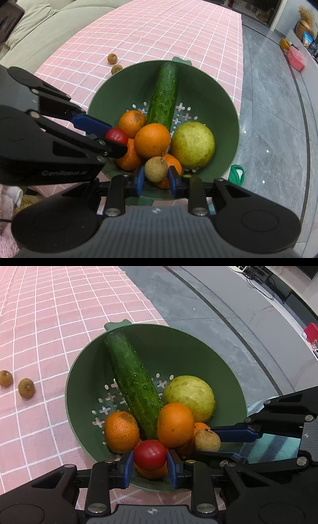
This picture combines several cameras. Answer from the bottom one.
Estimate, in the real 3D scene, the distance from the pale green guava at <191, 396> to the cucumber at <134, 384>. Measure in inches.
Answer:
2.7 inches
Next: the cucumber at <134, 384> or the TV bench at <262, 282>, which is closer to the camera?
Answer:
the cucumber
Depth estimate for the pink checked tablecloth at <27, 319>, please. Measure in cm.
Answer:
28.6 centimeters
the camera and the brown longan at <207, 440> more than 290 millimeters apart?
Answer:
no
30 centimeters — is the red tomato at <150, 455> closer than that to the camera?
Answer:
yes
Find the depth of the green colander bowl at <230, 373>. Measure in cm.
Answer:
22.5 centimeters
